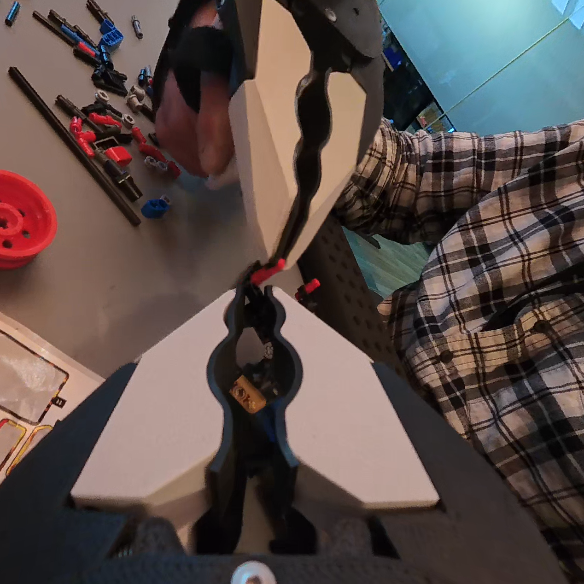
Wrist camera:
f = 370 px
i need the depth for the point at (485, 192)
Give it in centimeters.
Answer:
42.0 cm
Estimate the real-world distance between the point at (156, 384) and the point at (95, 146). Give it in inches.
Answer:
6.9 in
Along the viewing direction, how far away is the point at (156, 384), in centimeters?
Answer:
8.3 cm
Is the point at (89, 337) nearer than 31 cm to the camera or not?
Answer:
yes
